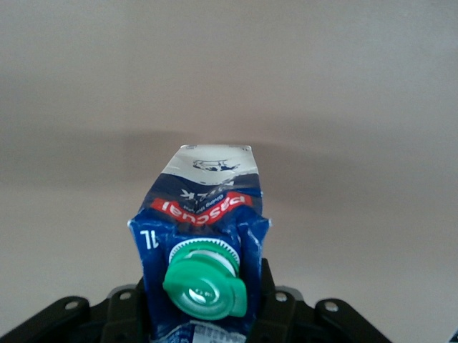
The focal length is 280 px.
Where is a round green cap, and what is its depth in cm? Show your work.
Location: (202, 284)
Edge pixels: (205, 239), (205, 319)
Span in the image = 319 − 239 = 80 px
True span ≈ 3.4 cm
Distance = focal length × true span ÷ span in the image = 280 × 3.4 ÷ 80 = 11.9 cm
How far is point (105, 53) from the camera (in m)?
0.348
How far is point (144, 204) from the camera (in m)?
0.128
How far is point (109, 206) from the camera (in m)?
0.436
